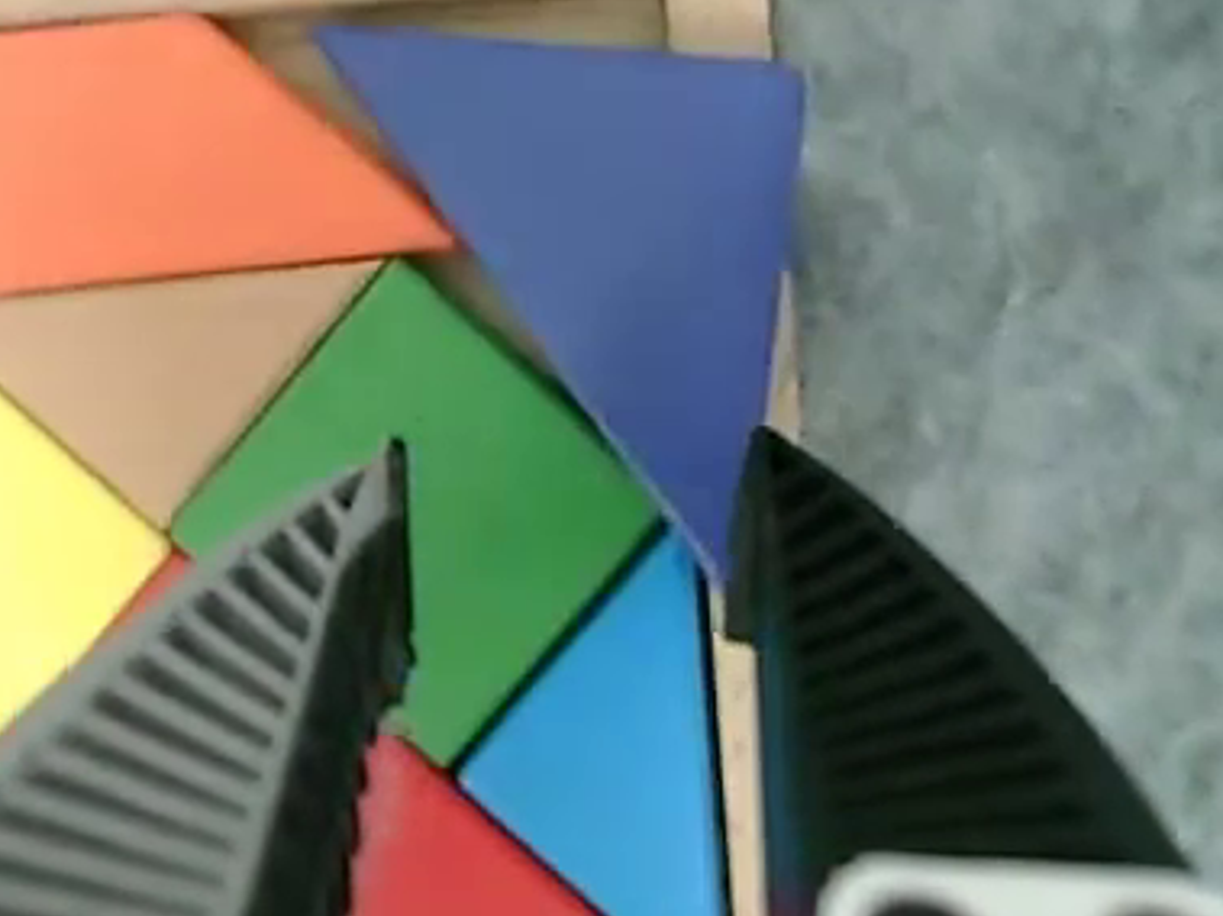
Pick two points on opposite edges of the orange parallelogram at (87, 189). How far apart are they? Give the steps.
True size ≈ 2.5 cm
Opposite edges: (71, 23), (97, 283)
Apparent size = √((97 − 71)² + (283 − 23)²) = 261 px
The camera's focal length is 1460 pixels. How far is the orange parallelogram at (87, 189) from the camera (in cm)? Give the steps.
Depth = focal length × true size ÷ apparent size = 1460 × 2.5 ÷ 261 = 14.0 cm
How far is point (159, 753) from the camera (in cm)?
8.9
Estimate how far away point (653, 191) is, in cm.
14.0
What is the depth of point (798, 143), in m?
0.140
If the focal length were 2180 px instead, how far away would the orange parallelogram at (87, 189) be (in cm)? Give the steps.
Depth = focal length × true size ÷ apparent size = 2180 × 2.5 ÷ 261 = 20.9 cm
